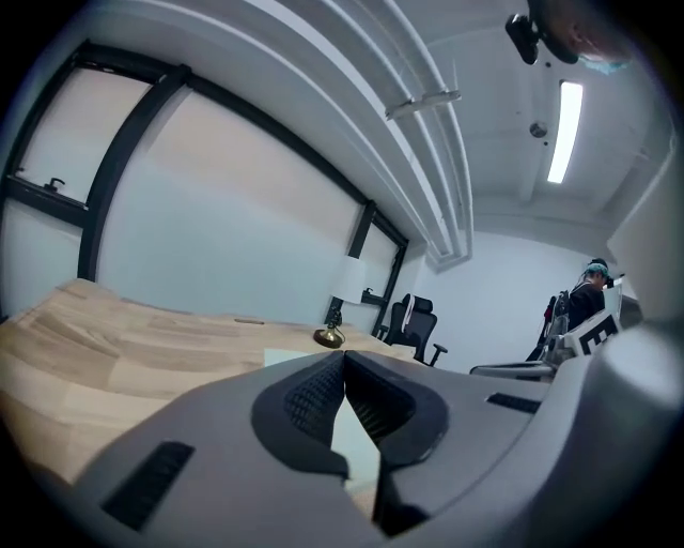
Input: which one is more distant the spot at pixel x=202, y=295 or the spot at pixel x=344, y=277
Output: The spot at pixel x=202, y=295
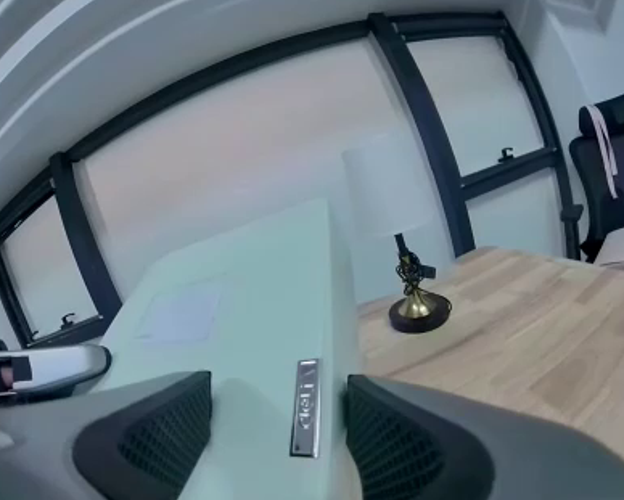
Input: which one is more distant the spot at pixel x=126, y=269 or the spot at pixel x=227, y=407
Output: The spot at pixel x=126, y=269
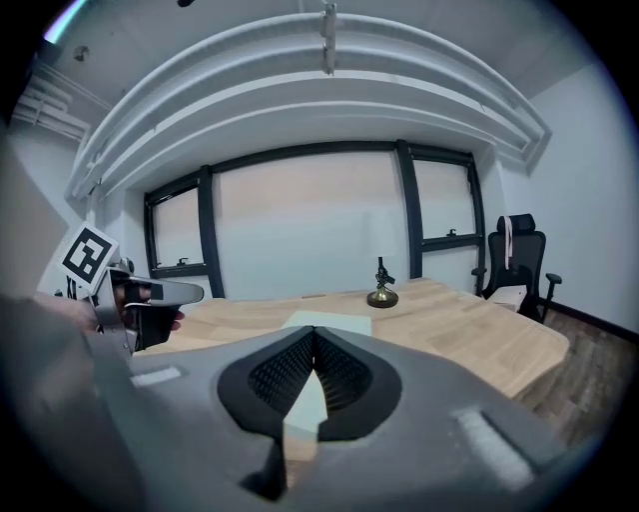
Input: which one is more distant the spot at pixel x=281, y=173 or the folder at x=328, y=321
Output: The spot at pixel x=281, y=173
